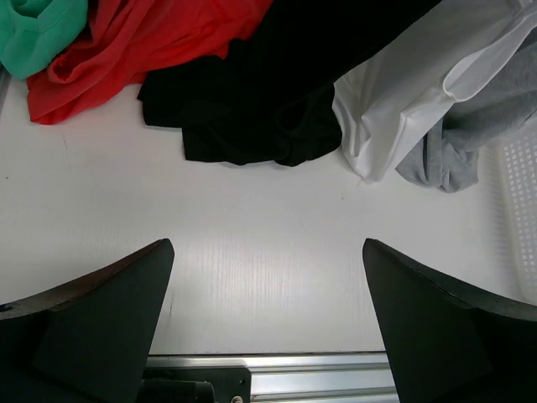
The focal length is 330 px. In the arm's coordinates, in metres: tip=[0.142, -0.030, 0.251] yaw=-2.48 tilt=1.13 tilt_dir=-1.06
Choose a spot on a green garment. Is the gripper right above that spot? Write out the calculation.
Green garment: at (38, 28)
Going straight down, the gripper lands at: (203, 265)
Offset right in the picture: about -0.149 m
Offset up in the picture: about 0.173 m
Picture right, in the arm's axes = (cos(yaw), sin(yaw)) = (cos(-2.48), sin(-2.48)) = (-0.789, -0.614)
Picture up, in the arm's axes = (-sin(yaw), cos(yaw)) = (0.614, -0.789)
Move = offset right * picture right + offset up * picture up = -0.149 * (-0.789, -0.614) + 0.173 * (0.614, -0.789) = (0.224, -0.045) m
Target = tip + move = (0.142, -0.030) + (0.224, -0.045) = (0.366, -0.075) m
Length of the move = sqrt(0.224^2 + (-0.045)^2) = 0.228 m
Lined up (within 0.02 m)? 0.228 >= 0.02, so no
